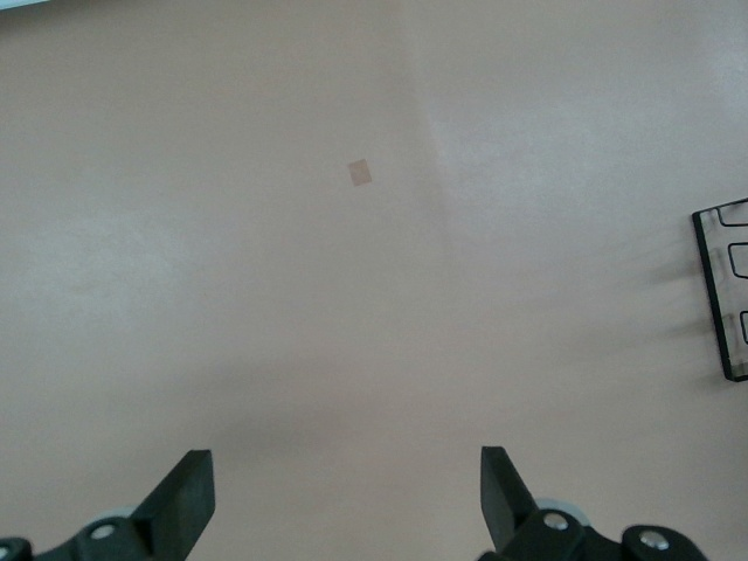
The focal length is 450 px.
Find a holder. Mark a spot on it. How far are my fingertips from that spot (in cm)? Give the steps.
Where the fingertips would meet: at (349, 456), depth ≈ 16.4 cm
Holder: at (725, 291), depth ≈ 57.7 cm
Ahead = object depth - fingertip depth = 57.7 - 16.4 = 41.3 cm
Right of the fingertips ≈ 45.8 cm
Down from the fingertips ≈ -5.4 cm
Distance = sqrt(ahead^2 + right^2 + down^2) = sqrt(41.3^2 + 45.8^2 + (-5.4)^2) = 61.9 cm
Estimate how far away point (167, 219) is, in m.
0.579
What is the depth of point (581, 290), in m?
0.580
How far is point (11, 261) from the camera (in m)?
0.584
